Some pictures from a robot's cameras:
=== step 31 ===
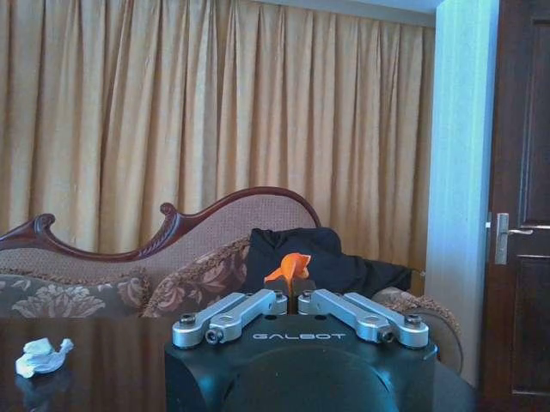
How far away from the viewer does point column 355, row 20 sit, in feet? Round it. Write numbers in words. eight feet
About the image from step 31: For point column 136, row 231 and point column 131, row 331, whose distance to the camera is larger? point column 136, row 231
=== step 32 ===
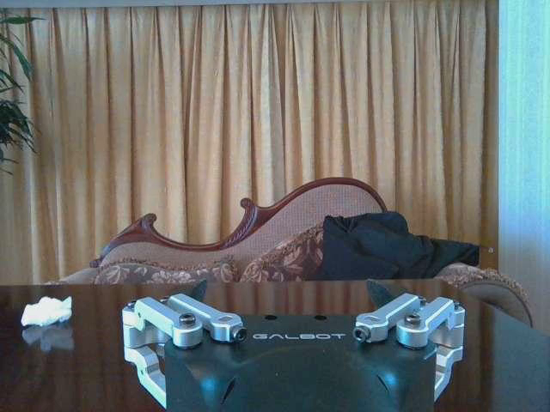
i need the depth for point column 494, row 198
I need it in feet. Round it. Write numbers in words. eight feet
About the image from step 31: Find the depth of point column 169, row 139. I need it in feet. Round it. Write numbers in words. seven feet
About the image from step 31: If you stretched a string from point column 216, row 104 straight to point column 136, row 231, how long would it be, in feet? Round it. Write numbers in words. three feet
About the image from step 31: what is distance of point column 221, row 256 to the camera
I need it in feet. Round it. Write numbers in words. five feet
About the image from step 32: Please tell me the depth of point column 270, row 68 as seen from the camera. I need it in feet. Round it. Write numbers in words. eight feet
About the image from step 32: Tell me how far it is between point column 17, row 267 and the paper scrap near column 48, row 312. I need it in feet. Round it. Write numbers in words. eight feet
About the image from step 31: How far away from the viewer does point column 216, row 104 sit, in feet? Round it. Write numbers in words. seven feet
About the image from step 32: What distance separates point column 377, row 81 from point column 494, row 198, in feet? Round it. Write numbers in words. four feet
